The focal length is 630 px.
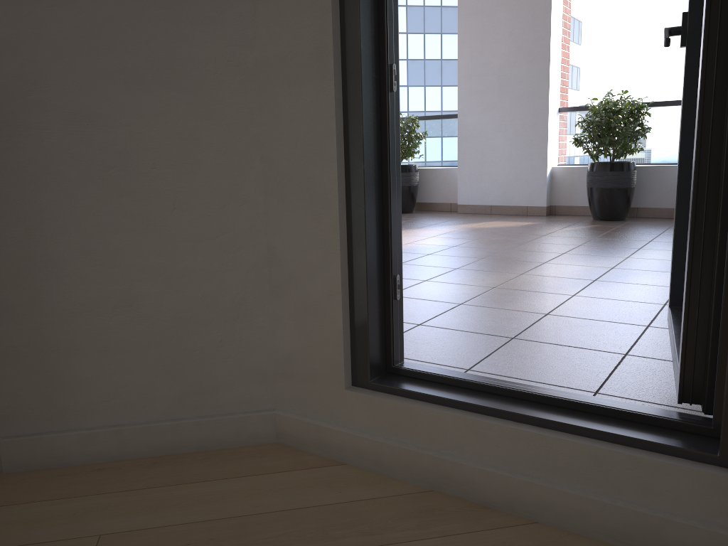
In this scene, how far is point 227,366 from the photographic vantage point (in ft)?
5.68

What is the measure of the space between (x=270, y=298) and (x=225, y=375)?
0.25 meters

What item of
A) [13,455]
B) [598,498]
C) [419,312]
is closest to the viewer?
[598,498]

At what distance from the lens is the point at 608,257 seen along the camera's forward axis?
4.01m

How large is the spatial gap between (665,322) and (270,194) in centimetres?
174

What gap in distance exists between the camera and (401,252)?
1681 millimetres

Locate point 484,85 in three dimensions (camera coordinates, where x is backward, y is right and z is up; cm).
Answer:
(-664, 127, 197)

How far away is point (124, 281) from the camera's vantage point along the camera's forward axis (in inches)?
64.4

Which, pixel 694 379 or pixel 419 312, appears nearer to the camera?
pixel 694 379

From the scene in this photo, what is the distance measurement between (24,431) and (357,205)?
41.6 inches

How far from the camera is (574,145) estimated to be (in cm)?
605

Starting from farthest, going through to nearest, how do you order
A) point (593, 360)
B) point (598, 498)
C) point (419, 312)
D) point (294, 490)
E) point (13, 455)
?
point (419, 312)
point (593, 360)
point (13, 455)
point (294, 490)
point (598, 498)

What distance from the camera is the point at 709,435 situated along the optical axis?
4.15ft

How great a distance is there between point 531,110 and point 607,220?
138cm

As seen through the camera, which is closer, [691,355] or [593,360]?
[691,355]

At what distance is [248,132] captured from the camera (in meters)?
1.63

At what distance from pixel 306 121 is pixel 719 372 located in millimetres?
1059

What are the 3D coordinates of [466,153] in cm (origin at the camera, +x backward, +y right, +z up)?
(-688, 112, 130)

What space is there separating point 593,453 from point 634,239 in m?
3.87

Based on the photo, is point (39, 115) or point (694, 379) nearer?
point (694, 379)

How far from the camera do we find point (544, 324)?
8.32 ft

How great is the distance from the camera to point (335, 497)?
1.49 meters

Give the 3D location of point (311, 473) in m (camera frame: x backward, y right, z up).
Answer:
(-1.61, -0.14, -0.51)
